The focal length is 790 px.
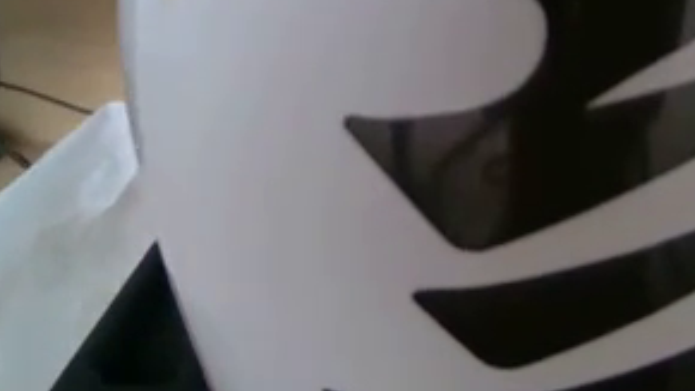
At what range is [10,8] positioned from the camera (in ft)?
1.85

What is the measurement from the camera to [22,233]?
31.6 cm

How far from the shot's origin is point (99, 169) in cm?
34.3

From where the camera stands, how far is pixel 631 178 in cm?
5.4

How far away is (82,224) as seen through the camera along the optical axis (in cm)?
34.4

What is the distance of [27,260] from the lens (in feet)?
1.05

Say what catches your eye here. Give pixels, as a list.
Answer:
- bottle (571, 157)

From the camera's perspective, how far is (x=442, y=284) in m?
0.06
